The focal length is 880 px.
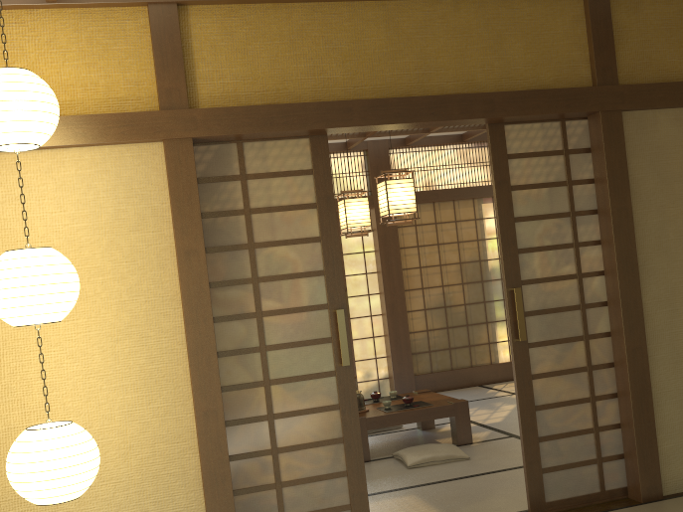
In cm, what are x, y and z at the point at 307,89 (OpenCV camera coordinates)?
(-17, -86, 461)

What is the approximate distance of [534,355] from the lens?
4993 millimetres

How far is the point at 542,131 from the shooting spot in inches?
200

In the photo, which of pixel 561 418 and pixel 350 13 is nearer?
pixel 350 13

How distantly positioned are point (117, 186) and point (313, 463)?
1747 mm

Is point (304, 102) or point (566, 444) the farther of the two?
point (566, 444)

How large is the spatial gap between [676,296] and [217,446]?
2768 millimetres

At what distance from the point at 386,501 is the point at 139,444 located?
191 centimetres

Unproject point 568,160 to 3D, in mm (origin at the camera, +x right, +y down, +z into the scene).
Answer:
(1313, -552, 5102)

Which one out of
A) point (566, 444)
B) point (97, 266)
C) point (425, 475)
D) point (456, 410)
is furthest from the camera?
point (456, 410)

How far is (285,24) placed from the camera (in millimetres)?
4598

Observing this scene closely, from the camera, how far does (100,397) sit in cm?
427

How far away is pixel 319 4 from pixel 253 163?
90 cm

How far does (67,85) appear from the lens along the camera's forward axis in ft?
14.2

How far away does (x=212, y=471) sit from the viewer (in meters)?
4.33

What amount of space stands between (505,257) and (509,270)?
0.08 m

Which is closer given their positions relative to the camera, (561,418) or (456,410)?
(561,418)

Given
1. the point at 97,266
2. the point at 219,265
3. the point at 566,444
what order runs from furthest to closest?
the point at 566,444
the point at 219,265
the point at 97,266

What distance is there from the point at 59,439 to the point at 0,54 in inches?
75.6

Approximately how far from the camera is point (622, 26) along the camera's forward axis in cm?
509

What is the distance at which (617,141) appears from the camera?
4.99 metres

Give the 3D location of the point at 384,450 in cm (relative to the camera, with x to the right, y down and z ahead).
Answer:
(35, 160, 719)

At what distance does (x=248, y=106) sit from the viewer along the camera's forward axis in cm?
445
